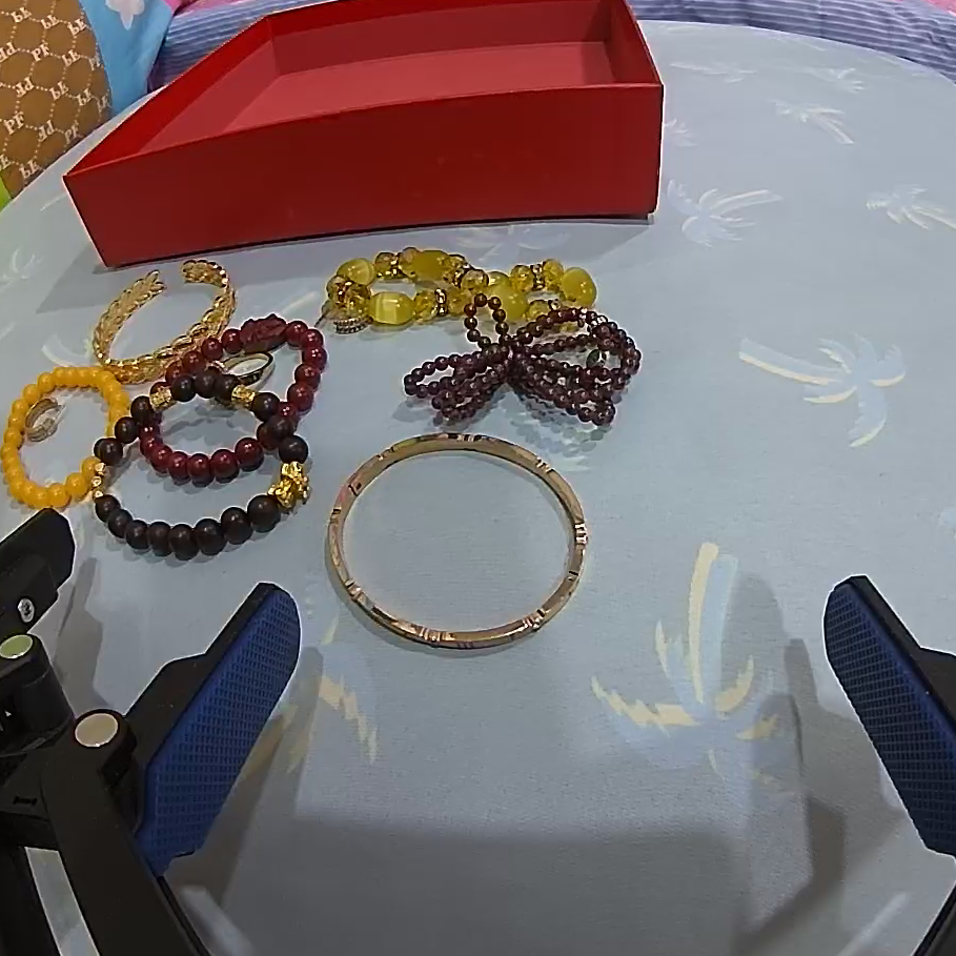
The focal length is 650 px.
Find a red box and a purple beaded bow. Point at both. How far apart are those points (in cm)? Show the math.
Red box: pixel (514, 98), depth ~ 19.1 cm
Purple beaded bow: pixel (532, 360), depth ~ 17.6 cm
Offset across the image ~ 8.6 cm
Depth offset = 19.1 - 17.6 = 1.5 cm
Straight-line distance = sqrt(offset across the image**2 + depth offset**2) = sqrt(8.6**2 + 1.5**2) = 8.7 cm
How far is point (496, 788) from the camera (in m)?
0.109
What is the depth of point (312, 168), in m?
0.207
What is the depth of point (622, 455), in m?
0.161
